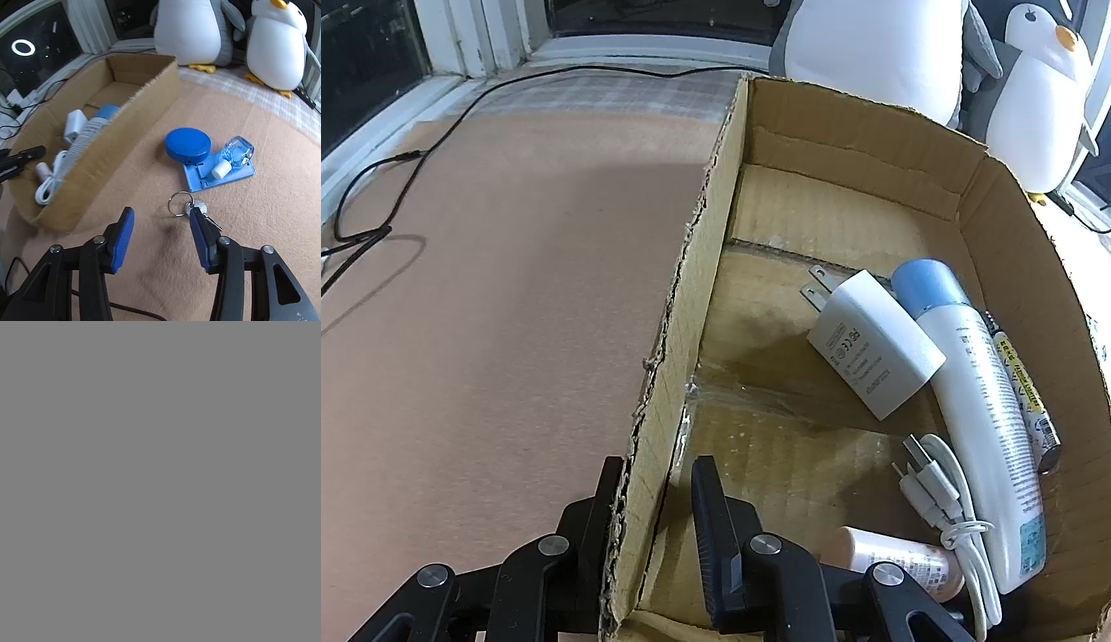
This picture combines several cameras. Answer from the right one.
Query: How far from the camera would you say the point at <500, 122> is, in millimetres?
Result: 279 mm.
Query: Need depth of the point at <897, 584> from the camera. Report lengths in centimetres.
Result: 6.1 cm.
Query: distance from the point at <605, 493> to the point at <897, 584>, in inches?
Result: 2.7 in.
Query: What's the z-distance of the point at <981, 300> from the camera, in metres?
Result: 0.194 m.
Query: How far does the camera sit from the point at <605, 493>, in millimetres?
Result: 87 mm.
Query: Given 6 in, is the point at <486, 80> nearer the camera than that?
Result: No.
